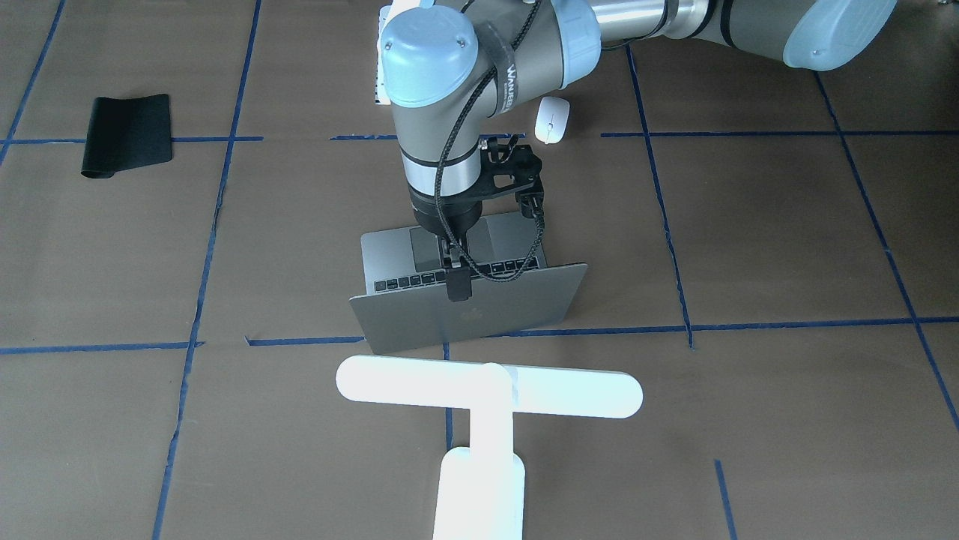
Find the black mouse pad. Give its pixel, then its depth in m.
(130, 132), 0.970 m
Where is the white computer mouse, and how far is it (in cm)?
(553, 112), 100.7 cm
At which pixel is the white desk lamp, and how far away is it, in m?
(480, 484), 0.423 m
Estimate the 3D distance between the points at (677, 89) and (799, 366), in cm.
59.2
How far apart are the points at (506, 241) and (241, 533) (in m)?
0.59
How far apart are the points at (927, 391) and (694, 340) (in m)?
0.38
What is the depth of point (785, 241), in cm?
93.4
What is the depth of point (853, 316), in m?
0.88
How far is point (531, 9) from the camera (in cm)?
43.5
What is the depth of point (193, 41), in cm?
106.8
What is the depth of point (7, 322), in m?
0.81
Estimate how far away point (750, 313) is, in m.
0.88
